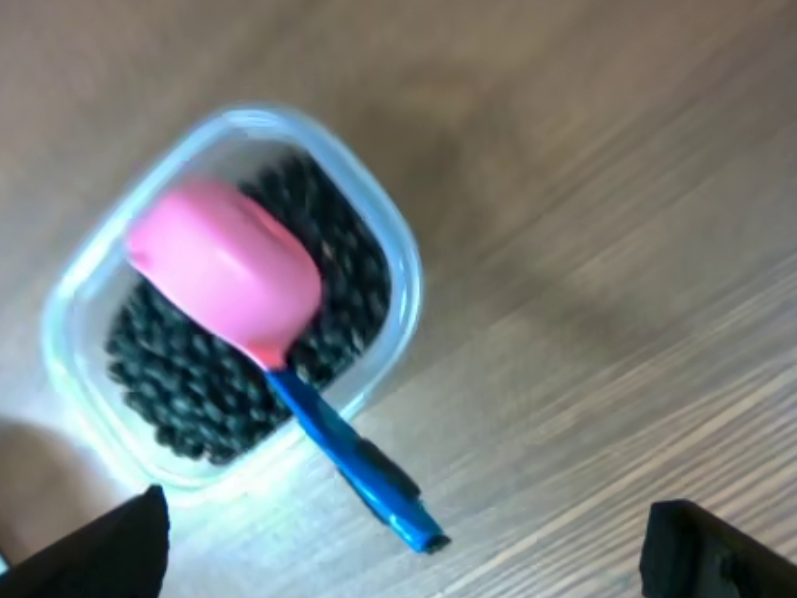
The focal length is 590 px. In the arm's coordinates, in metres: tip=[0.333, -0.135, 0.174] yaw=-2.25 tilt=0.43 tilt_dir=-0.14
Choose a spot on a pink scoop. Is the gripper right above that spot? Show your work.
Pink scoop: at (214, 252)
Going straight down, the gripper lands at: (507, 362)
Error right in the picture ≈ -0.092 m
Error up in the picture ≈ 0.048 m
Picture right, in the arm's axes = (cos(yaw), sin(yaw)) = (cos(-2.25), sin(-2.25)) = (-0.628, -0.778)
Picture up, in the arm's axes = (-sin(yaw), cos(yaw)) = (0.778, -0.628)
Move = error right × picture right + error up × picture up = -0.092 × (-0.628, -0.778) + 0.048 × (0.778, -0.628) = (0.095, 0.041) m
New position = tip + move = (0.333, -0.135) + (0.095, 0.041) = (0.428, -0.094) m
Distance to move = √(0.095² + 0.041²) = 0.103 m
Lined up (within 0.02 m)? 0.103 ≥ 0.02, so no
